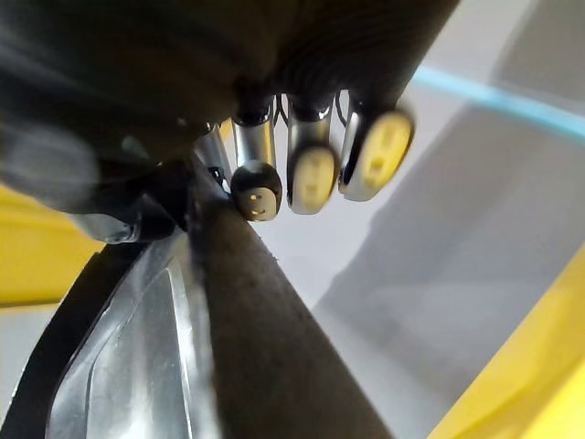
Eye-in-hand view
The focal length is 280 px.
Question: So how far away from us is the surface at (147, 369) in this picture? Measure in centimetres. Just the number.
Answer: 8.0

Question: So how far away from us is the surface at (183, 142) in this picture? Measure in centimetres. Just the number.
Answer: 6.8

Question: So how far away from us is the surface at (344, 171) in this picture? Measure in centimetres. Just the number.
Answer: 11.5

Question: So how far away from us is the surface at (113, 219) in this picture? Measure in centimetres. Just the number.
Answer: 8.9

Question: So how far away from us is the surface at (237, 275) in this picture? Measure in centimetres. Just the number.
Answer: 7.0

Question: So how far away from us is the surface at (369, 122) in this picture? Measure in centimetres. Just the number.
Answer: 8.6

